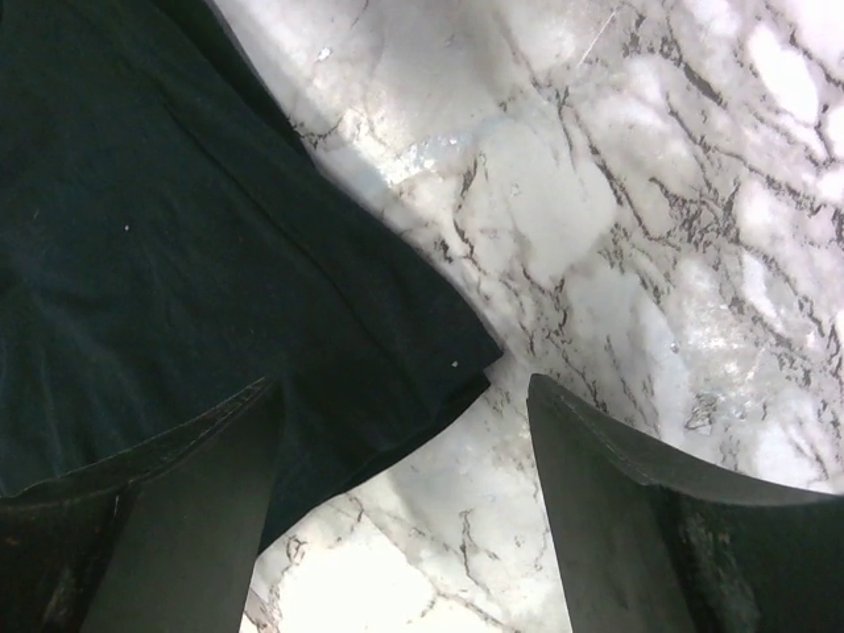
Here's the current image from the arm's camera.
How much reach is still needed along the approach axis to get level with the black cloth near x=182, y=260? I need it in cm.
Approximately 4.1 centimetres.
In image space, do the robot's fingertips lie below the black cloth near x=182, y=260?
Yep.
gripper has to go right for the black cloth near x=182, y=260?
Nope.
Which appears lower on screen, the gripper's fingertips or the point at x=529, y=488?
The point at x=529, y=488.
